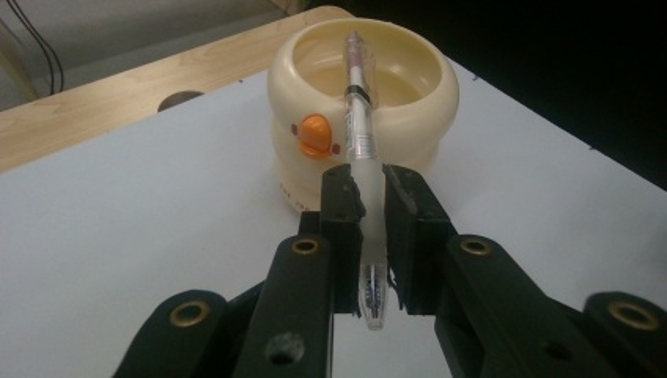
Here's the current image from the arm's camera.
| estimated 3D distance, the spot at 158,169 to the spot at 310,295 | 228 mm. |
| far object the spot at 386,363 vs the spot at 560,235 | The spot at 560,235. |
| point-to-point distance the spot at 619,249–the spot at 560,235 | 40 mm. |
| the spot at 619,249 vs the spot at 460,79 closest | The spot at 619,249. |
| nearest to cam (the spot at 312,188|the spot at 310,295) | The spot at 310,295. |
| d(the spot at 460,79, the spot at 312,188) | 230 mm. |
